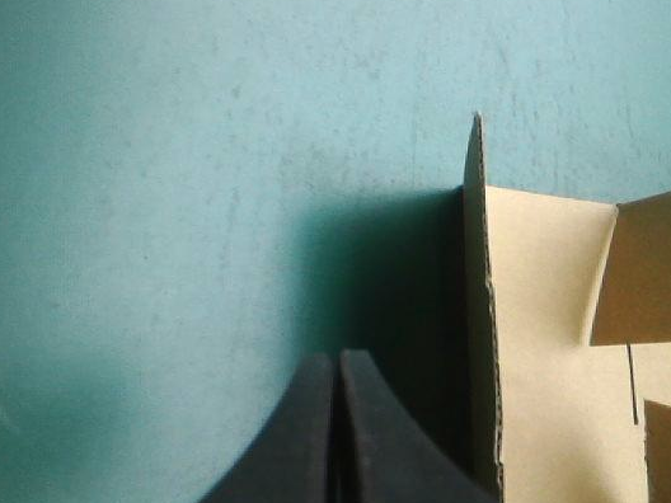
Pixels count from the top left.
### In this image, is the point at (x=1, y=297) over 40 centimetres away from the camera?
No

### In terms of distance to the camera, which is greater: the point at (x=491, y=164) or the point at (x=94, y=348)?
The point at (x=491, y=164)

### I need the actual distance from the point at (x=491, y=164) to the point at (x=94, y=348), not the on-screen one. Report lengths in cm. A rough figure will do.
22 centimetres

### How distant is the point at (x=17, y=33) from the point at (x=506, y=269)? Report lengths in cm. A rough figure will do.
24 centimetres

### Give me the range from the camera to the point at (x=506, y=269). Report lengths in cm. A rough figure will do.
32 centimetres

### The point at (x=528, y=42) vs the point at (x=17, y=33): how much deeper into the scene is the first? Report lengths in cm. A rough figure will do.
13 centimetres

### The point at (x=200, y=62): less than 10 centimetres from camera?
No

